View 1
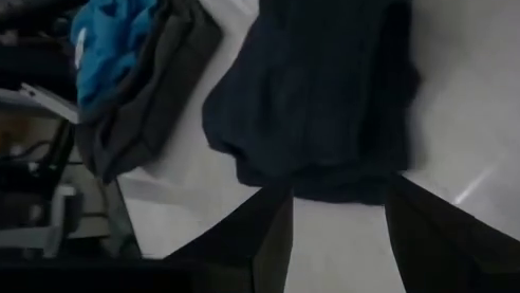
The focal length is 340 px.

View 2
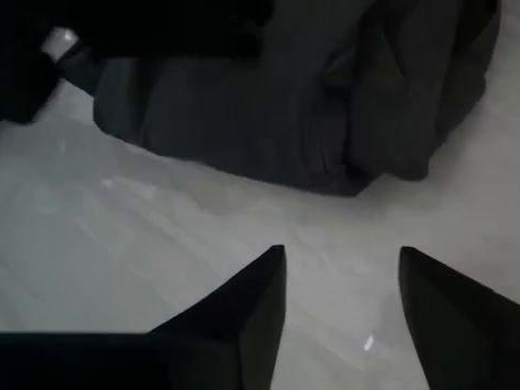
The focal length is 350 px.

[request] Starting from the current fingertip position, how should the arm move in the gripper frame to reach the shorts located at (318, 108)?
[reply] Head 0.6 cm left, 3.5 cm up and 8.7 cm forward.
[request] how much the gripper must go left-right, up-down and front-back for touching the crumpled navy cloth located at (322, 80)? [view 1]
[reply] 0.1 cm left, 0.6 cm up and 11.4 cm forward to reach the crumpled navy cloth located at (322, 80).
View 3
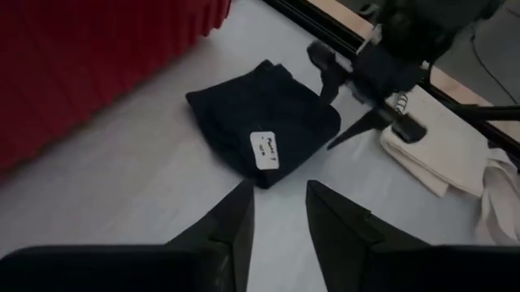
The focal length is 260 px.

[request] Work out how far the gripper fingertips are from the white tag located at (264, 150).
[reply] I'd put it at 24.7 cm.
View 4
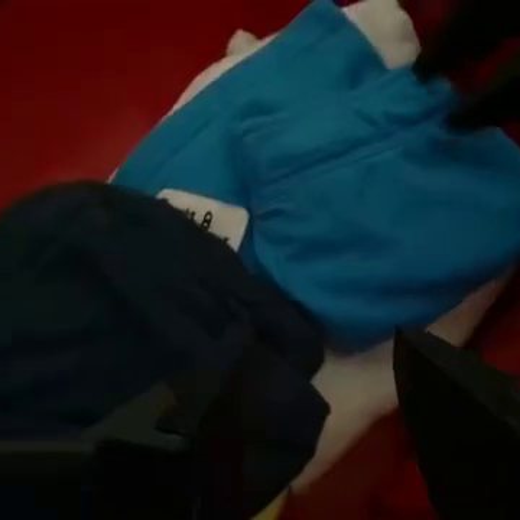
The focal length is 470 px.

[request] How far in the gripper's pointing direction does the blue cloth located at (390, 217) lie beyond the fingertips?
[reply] Approx. 12.3 cm.
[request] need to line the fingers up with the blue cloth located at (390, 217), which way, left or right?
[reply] That's right.
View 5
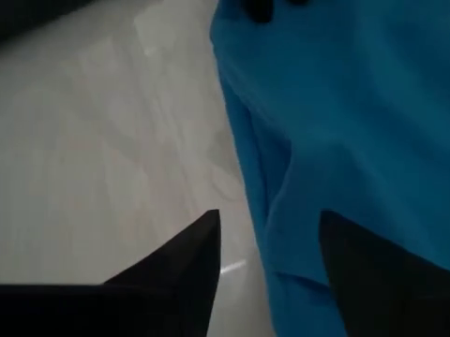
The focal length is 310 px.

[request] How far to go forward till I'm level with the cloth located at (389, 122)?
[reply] 6.5 cm along the approach axis.
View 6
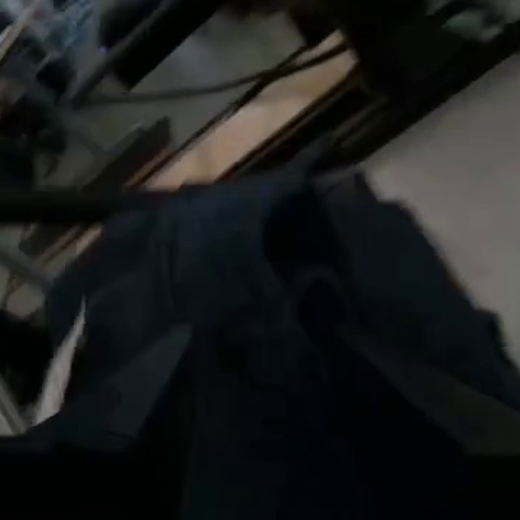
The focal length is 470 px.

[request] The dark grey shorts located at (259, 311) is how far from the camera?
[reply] 11.4 cm or so.
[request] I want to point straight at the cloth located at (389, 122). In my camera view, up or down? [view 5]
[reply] Up, in the camera frame.
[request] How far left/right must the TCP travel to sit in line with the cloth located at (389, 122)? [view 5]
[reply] That's 6.9 cm right.
